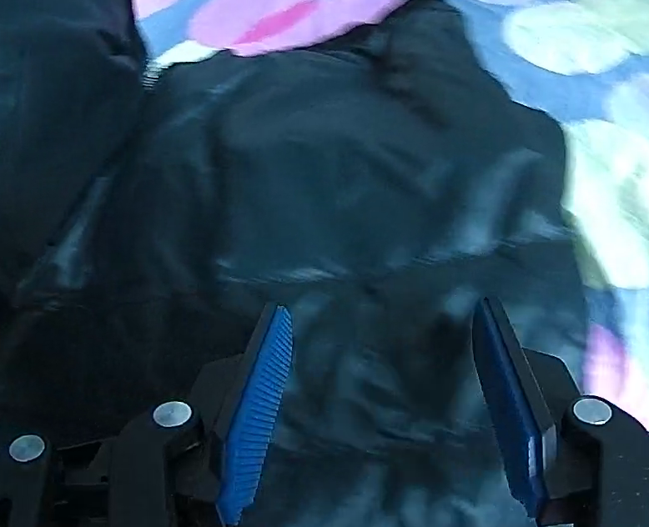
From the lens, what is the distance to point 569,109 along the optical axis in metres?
0.260

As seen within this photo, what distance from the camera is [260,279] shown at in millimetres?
172

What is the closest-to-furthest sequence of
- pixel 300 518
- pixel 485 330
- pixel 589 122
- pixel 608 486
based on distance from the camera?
pixel 608 486
pixel 485 330
pixel 300 518
pixel 589 122

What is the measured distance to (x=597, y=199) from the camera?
22.4cm

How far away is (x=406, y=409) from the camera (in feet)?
0.487

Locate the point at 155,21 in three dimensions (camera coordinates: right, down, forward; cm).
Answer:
(-16.3, -21.7, 42.0)

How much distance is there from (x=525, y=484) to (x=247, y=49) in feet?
1.186

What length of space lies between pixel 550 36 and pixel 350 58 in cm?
15.8

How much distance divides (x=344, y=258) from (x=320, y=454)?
6.4cm

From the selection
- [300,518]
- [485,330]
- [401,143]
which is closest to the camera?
[485,330]

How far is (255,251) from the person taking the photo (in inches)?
6.98

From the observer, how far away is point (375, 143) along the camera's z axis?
18.7cm

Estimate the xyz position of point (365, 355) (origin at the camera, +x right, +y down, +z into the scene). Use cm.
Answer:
(1.2, 2.8, 15.6)

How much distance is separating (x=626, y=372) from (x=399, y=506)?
10.7 cm

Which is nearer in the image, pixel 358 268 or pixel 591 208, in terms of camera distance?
pixel 358 268

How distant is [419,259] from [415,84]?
3.43 inches

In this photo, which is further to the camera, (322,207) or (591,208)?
(591,208)

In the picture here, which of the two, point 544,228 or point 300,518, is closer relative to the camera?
point 300,518

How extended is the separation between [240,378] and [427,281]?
3.35 inches

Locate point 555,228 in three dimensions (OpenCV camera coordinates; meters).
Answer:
(0.079, -0.011, 0.164)

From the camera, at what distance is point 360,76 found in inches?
8.96

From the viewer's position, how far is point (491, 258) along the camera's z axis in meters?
0.162

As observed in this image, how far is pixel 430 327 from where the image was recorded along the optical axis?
155 mm
